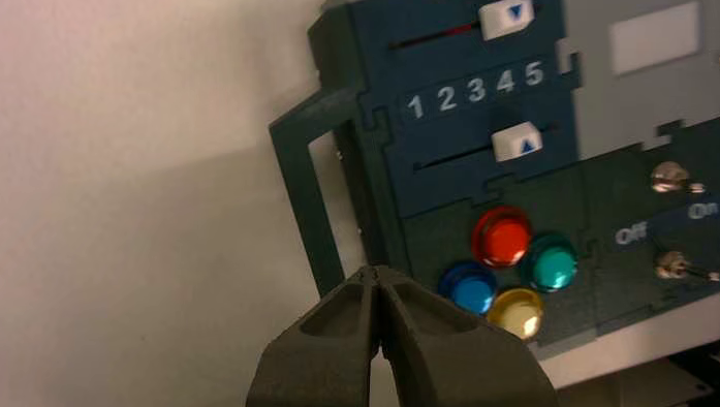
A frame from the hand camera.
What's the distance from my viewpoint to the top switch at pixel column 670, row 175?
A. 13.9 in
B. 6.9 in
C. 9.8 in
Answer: C
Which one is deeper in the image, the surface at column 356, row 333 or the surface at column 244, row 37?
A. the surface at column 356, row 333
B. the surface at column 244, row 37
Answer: B
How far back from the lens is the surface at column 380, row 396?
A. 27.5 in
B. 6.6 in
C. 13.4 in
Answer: C
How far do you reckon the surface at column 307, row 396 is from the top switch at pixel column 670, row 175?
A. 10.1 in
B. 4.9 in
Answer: A
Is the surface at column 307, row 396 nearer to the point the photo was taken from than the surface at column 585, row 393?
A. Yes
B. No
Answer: A
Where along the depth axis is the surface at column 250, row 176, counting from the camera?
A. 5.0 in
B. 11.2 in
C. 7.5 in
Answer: B
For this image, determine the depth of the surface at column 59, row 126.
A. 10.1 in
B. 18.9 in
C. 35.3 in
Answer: A
